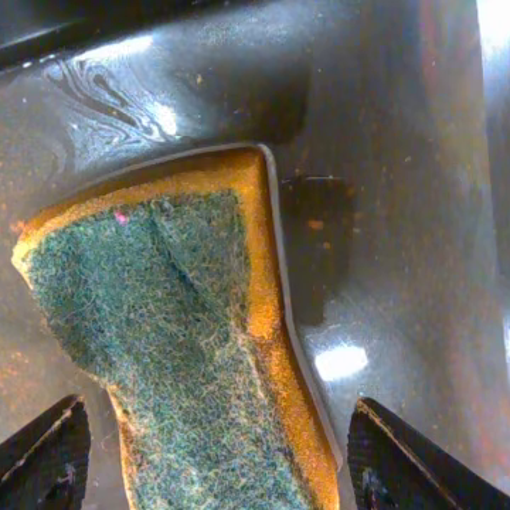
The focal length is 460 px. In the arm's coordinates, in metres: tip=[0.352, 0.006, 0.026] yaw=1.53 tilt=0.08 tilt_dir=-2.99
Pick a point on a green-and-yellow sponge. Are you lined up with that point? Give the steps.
Green-and-yellow sponge: pixel (179, 326)
Going straight down, the gripper lands at: (216, 412)
Gap right in the picture: about -0.007 m
Gap up in the picture: about 0.021 m
Picture right, in the arm's axes = (cos(yaw), sin(yaw)) = (cos(1.53), sin(1.53)) = (0.041, 0.999)
Picture up, in the arm's axes = (-sin(yaw), cos(yaw)) = (-0.999, 0.041)
Move = gap right * picture right + gap up * picture up = -0.007 * (0.041, 0.999) + 0.021 * (-0.999, 0.041) = (-0.021, -0.006) m
Goal = tip + move = (0.352, 0.006) + (-0.021, -0.006) = (0.331, 0.000) m
Distance to move = sqrt((-0.021)^2 + (-0.006)^2) = 0.022 m
Lined up (within 0.02 m)? 0.022 >= 0.02, so no
